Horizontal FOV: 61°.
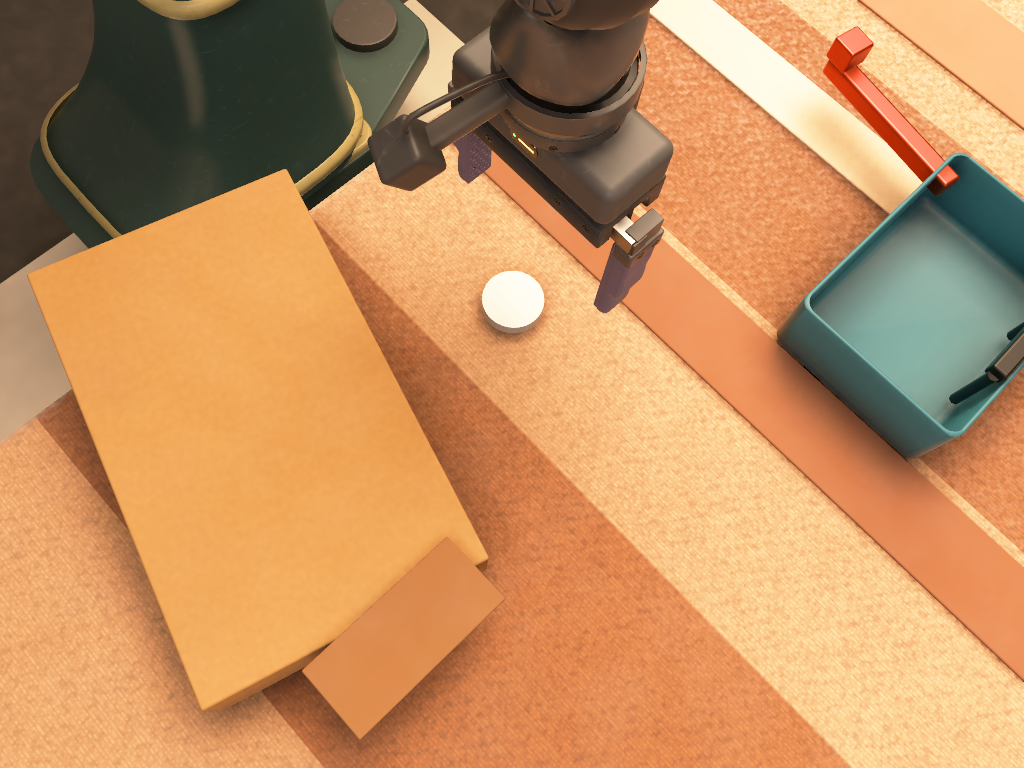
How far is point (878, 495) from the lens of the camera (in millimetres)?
594

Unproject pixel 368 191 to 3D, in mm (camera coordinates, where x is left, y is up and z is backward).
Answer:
(107, 144, -654)

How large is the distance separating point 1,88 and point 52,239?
0.332 metres

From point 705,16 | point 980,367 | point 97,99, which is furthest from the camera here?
point 97,99

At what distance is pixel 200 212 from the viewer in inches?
23.04

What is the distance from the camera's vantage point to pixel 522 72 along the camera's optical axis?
1.166 feet

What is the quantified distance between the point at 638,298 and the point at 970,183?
9.99 inches

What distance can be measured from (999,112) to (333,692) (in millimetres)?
667

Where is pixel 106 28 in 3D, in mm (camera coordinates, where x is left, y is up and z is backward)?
(503, 441, -1089)

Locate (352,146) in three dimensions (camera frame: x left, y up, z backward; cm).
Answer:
(22.7, 33.8, -124.9)

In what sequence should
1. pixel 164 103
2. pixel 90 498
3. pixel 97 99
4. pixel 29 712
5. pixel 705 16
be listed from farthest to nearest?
pixel 97 99 > pixel 164 103 > pixel 705 16 > pixel 90 498 > pixel 29 712

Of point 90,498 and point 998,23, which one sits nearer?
point 90,498

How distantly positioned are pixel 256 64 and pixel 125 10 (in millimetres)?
154

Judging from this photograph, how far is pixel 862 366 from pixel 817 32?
0.322m

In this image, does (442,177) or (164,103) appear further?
(164,103)

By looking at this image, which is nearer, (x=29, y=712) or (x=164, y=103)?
(x=29, y=712)

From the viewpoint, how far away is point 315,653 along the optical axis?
1.659 feet

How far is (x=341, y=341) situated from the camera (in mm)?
560

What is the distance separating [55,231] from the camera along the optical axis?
1485 millimetres

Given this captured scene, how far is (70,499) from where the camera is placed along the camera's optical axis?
1.861 feet

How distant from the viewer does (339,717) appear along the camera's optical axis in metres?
0.532

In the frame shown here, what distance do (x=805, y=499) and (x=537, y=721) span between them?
230 mm

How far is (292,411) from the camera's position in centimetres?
54.3
